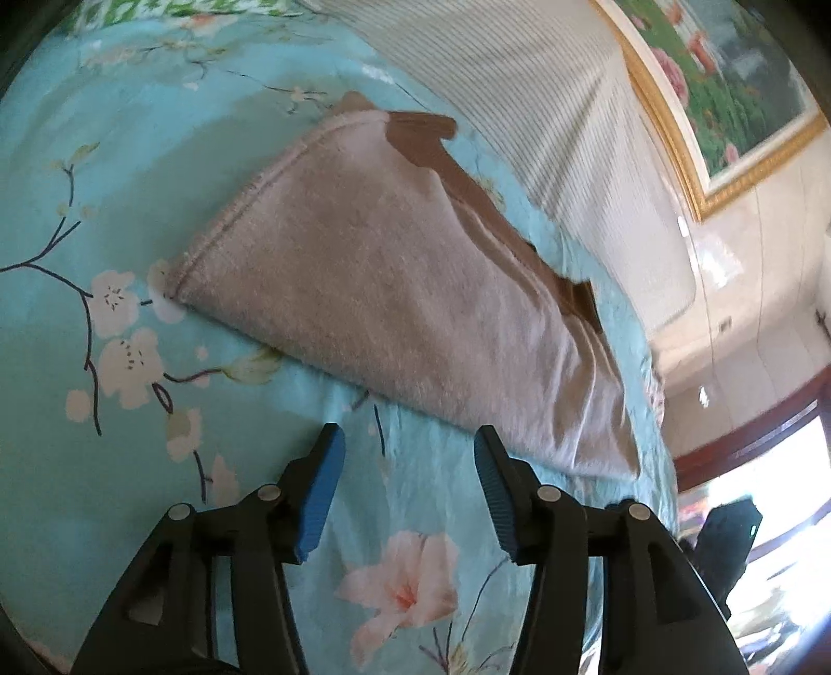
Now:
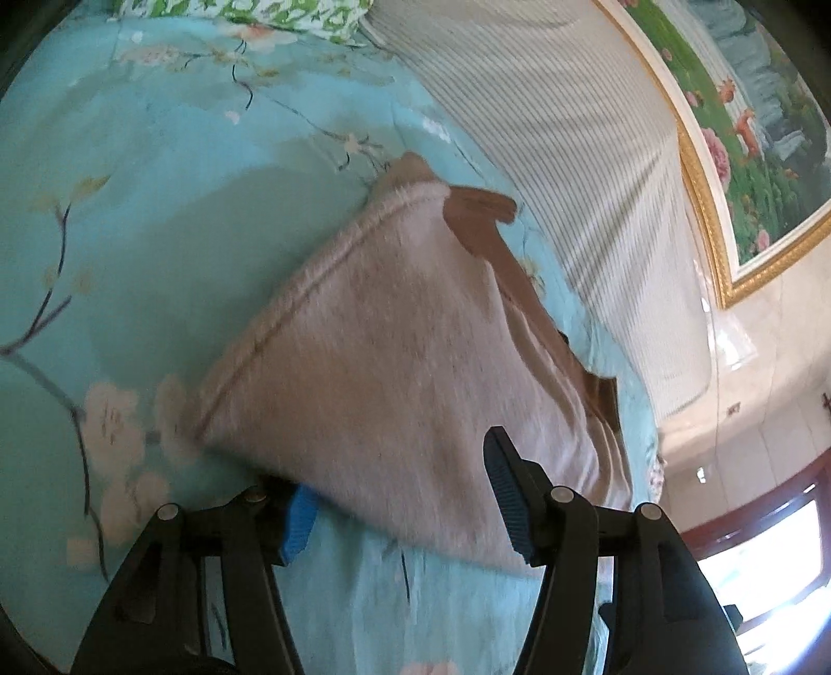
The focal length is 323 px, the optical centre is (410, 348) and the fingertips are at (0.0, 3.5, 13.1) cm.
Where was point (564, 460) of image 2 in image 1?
[534, 335]
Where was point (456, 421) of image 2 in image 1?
[407, 280]
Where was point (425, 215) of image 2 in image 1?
[365, 134]
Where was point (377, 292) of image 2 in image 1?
[324, 184]
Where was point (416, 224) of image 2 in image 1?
[357, 140]
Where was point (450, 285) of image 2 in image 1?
[392, 181]
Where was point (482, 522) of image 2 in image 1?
[446, 372]
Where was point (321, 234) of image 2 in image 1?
[274, 156]
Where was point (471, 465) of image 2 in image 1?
[430, 320]
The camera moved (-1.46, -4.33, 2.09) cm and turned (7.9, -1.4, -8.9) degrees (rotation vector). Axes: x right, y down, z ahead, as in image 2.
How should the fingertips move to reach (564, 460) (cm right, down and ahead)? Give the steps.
In image 1: (534, 335)
Lens distortion: too large to triangulate
Depth by eye ≈ 22.1 cm
Right of the camera ≈ 12.1 cm
Down from the camera ≈ 8.8 cm
From the fingertips = (right, down, depth) - fingertips = (12.1, 8.8, 22.1) - (0.0, 3.5, 13.1) = (12.1, 5.3, 9.0) cm
If I closed now, would that point be between the fingertips? no
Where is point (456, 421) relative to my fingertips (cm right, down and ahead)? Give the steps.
In image 1: (407, 280)
Lens distortion: small
Corrected for the turn = (407, 280) rotated by (-7.9, 1.4, 8.9) degrees = (422, 326)
Parallax in y = 326 - 421 = -95 px
Pixels from centre = 326 - 348 = -22 px
Depth = (focal length * move down - pixels from centre * move ahead) / parallax = (323 * (-4.33) - (-22) * 2.09) / (-95) = (-1398.59 - (-45.98)) / (-95) = -1352.61 / (-95) = 14.2 cm
Right of the camera = (x - centre x) * depth / focal length = (456 - 410) * 14.2 / 323 = 2.0 cm
Down from the camera = (y - centre y) * depth / focal length = (421 - 348) * 14.2 / 323 = 3.2 cm
From the fingertips = (right, down, depth) - fingertips = (2.0, 3.2, 14.2) - (0.0, 3.5, 13.1) = (2.0, -0.3, 1.1) cm
If I closed now, would that point be between the fingertips? maybe
